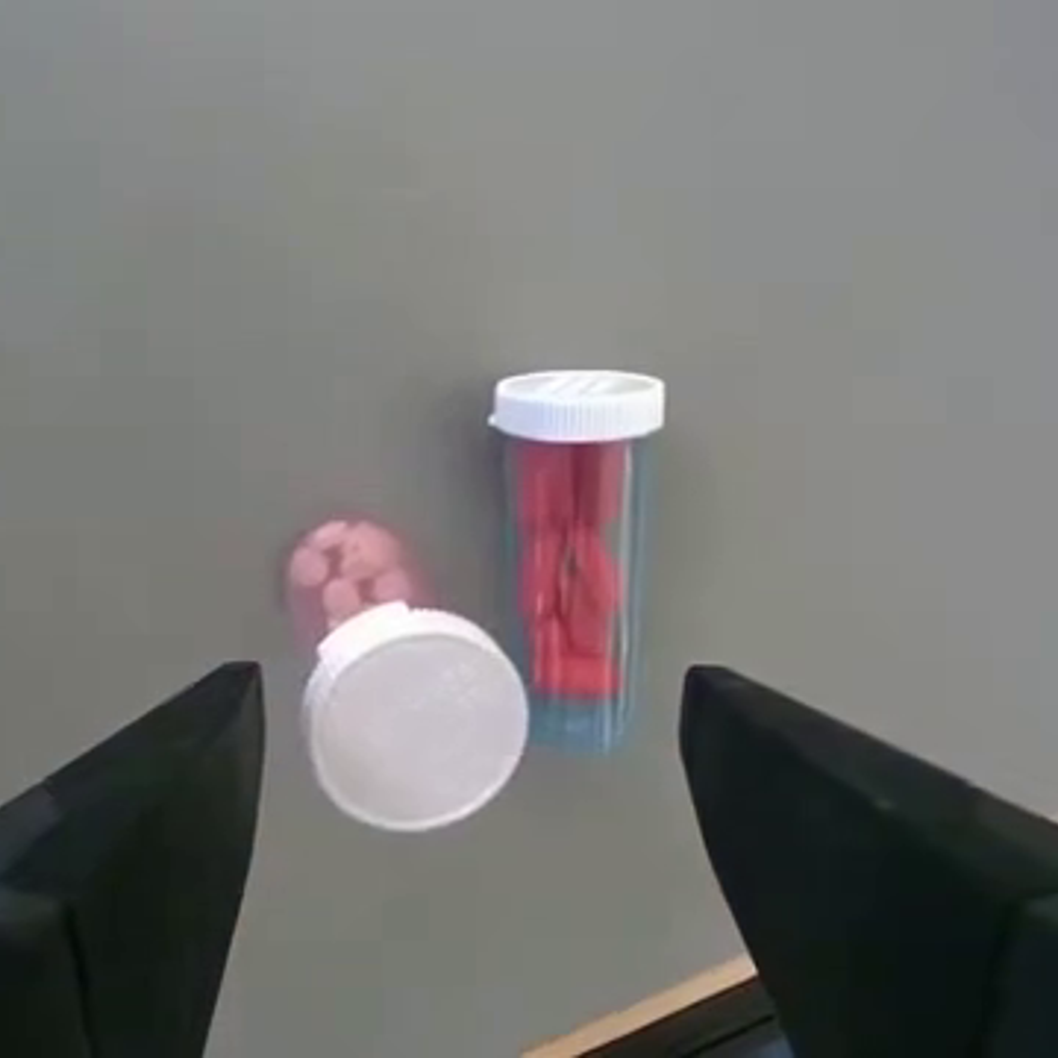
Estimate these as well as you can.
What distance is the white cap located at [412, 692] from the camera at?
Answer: Approximately 10.7 centimeters.
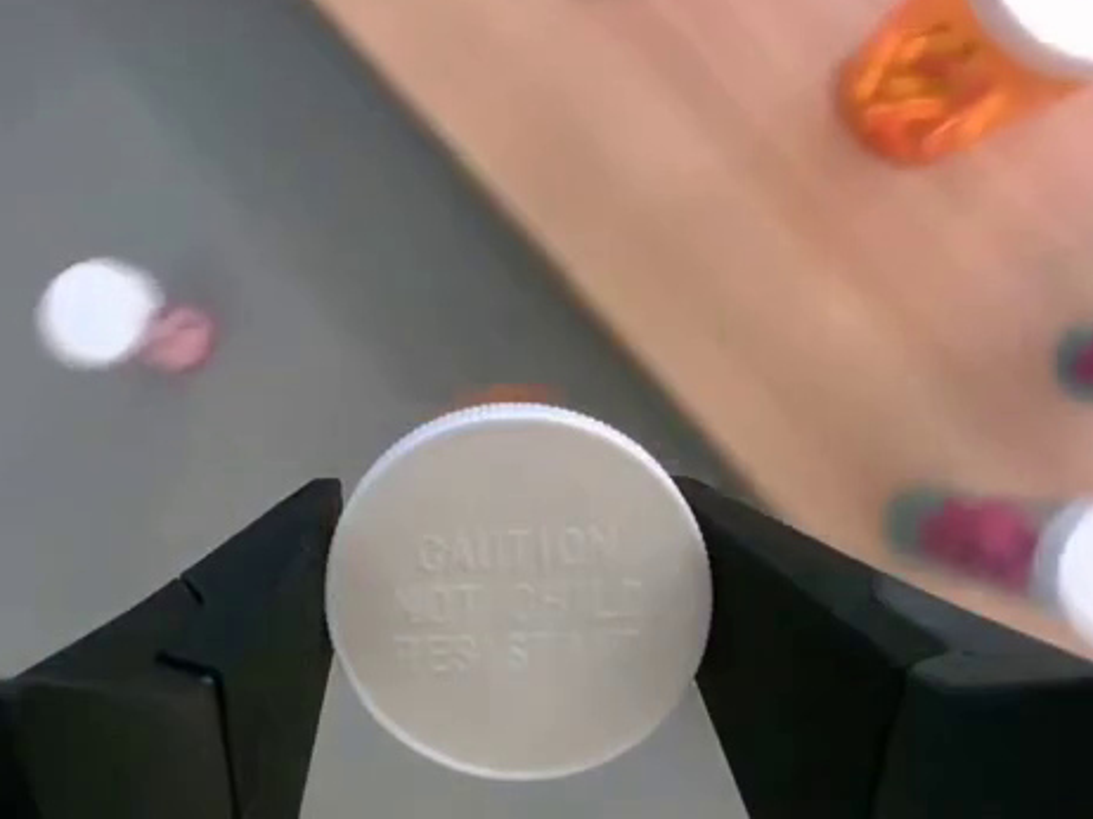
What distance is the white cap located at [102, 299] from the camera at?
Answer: Approximately 19.2 centimeters.
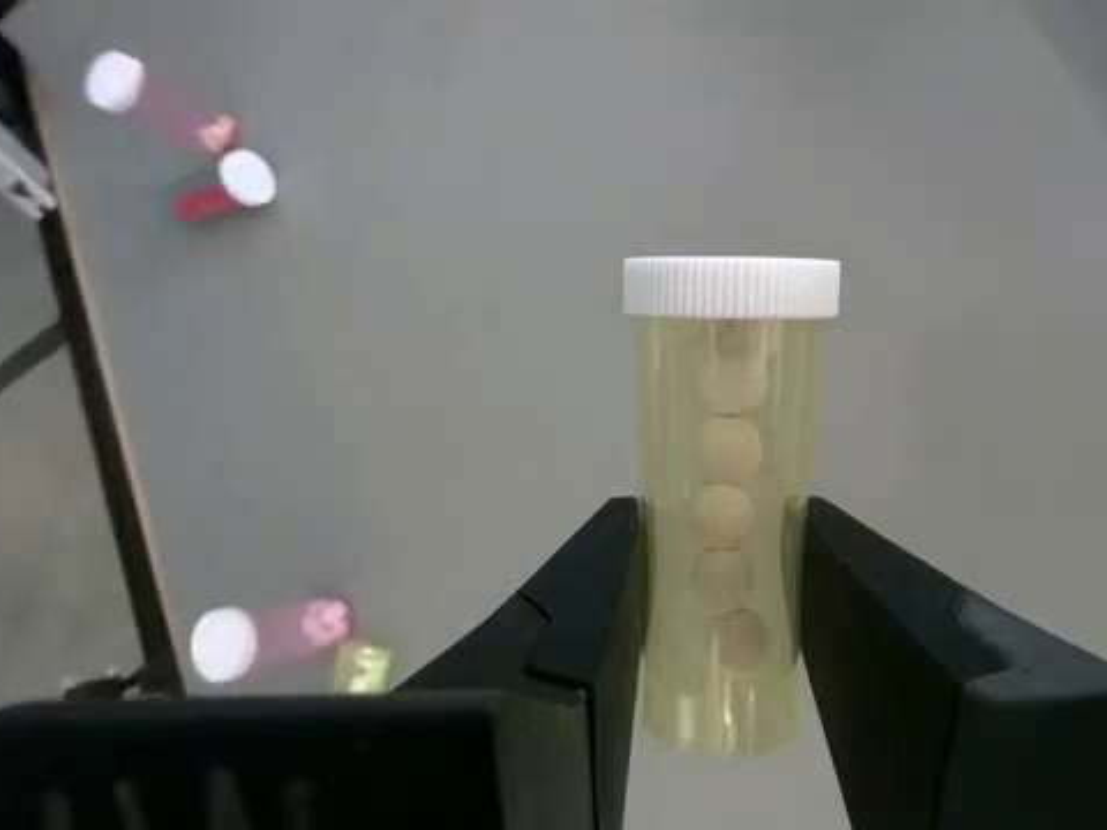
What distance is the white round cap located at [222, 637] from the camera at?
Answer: Approximately 27.8 centimeters.
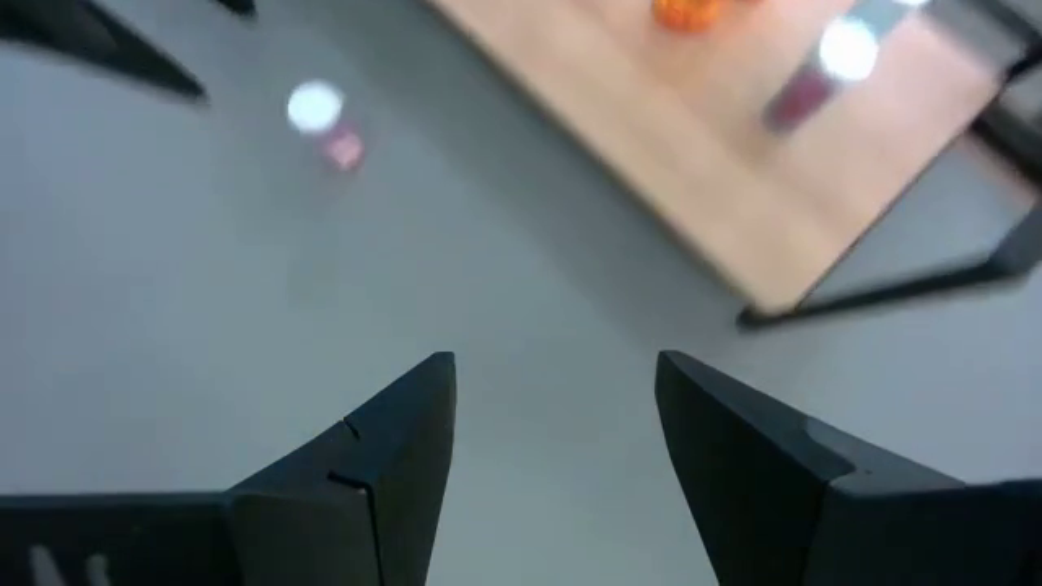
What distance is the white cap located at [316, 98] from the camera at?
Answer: Approximately 28.2 centimeters.
